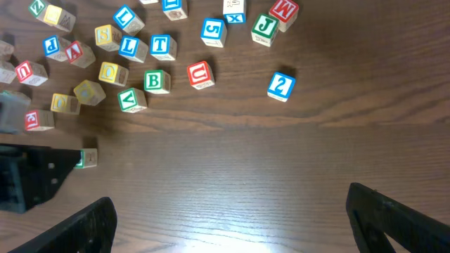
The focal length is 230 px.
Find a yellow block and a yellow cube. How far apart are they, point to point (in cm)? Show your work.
Yellow block: at (108, 70), depth ≈ 36.0 cm
Yellow cube: at (89, 93), depth ≈ 36.6 cm
Offset across the image ≈ 4.9 cm
Depth offset = 36.6 − 36.0 = 0.6 cm
Straight-line distance = √(offset across the image² + depth offset²) = √(4.9² + 0.6²) = 4.9 cm
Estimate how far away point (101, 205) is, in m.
0.087
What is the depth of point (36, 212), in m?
0.411
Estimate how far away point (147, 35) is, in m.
0.383
